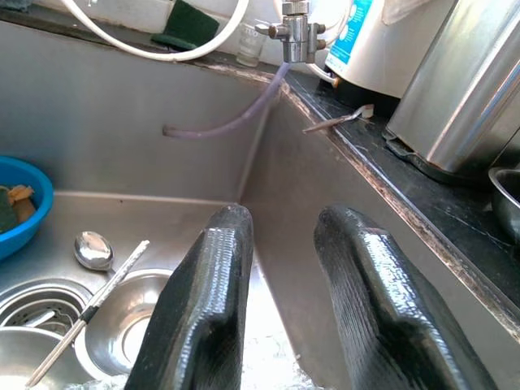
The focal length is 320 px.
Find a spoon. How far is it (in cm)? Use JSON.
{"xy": [92, 248], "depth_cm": 39.5}
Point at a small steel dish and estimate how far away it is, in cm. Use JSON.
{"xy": [123, 341], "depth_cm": 33.7}
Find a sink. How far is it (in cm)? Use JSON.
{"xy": [146, 138], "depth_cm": 45.4}
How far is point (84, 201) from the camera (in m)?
0.466
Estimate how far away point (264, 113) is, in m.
0.471
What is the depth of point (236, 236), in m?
0.074
